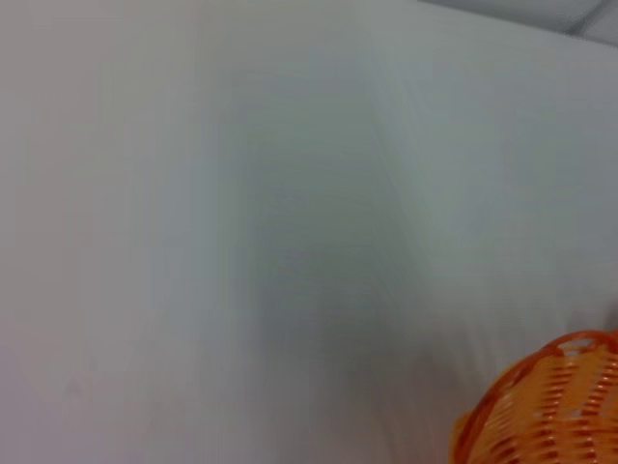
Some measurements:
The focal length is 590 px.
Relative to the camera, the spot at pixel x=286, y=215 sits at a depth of 29 cm.
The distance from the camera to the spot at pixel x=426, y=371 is 29 cm.
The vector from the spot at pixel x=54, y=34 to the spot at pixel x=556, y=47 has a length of 39 cm.
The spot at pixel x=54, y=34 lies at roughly 28 cm from the camera.
